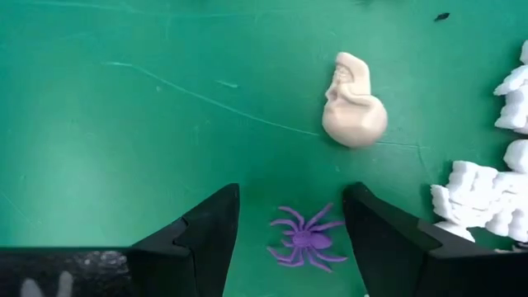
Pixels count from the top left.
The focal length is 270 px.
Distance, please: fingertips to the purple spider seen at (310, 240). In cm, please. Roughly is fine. ~2 centimetres.
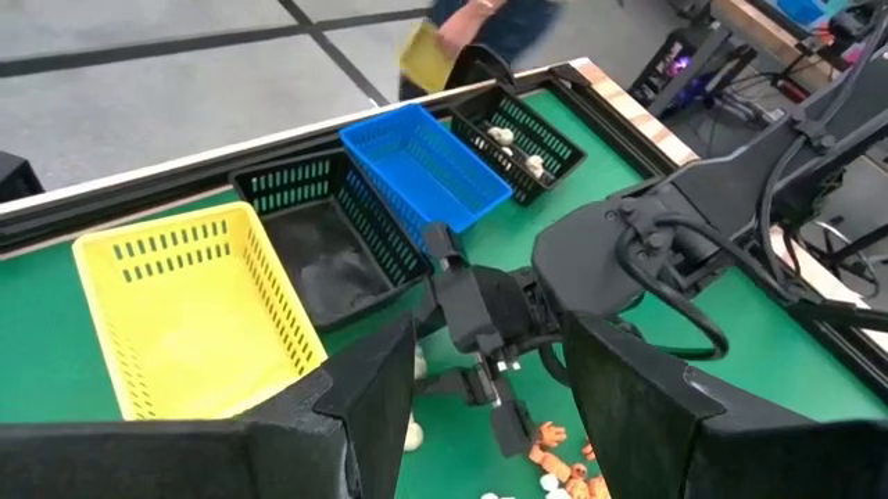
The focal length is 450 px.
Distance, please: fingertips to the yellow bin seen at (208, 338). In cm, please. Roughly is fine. ~30 centimetres.
